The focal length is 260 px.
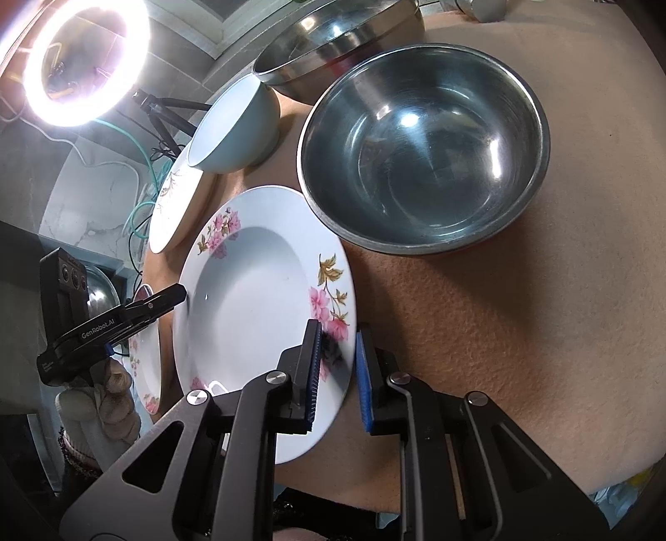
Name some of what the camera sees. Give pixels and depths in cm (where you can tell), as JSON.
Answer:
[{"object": "ring light", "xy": [79, 62]}, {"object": "red-walled steel bowl", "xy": [424, 145], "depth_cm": 11.8}, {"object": "larger steel bowl", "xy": [333, 45], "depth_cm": 10.8}]

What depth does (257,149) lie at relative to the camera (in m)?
0.202

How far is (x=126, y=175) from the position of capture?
0.514 meters

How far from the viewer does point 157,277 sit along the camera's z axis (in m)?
0.331

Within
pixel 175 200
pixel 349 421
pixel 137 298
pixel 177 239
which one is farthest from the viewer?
pixel 175 200

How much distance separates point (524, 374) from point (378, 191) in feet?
0.391

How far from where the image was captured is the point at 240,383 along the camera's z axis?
17.3 cm

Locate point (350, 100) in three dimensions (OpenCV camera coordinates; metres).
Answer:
(0.008, -0.085, 0.115)

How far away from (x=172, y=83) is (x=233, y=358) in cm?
53.2

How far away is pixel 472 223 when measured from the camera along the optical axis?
0.103 meters

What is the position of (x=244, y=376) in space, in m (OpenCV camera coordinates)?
(-0.068, 0.085, 0.172)

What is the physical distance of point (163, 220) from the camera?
33.6 centimetres

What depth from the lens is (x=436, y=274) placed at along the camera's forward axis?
12.4cm

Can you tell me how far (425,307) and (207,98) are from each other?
1.848 feet

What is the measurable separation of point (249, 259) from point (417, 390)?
0.515 feet

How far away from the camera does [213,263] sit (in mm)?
208

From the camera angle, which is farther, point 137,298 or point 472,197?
point 137,298

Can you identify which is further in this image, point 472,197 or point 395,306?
point 395,306
